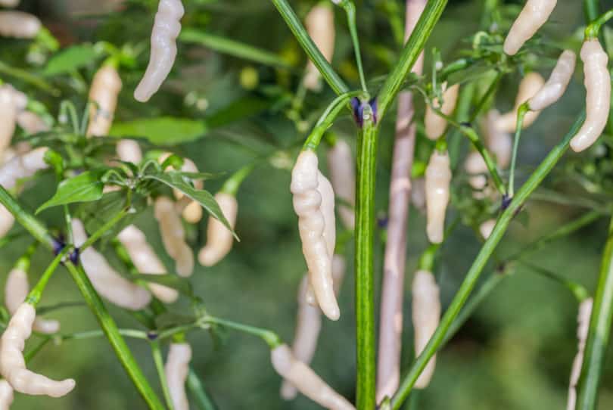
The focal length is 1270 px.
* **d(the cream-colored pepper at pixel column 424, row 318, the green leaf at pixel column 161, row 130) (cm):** 14.1
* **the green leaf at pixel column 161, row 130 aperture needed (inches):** 0.4
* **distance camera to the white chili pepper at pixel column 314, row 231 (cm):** 36.3
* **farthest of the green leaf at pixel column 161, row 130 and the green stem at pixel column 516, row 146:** green leaf
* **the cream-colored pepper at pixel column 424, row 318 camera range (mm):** 436
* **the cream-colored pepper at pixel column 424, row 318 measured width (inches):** 0.4
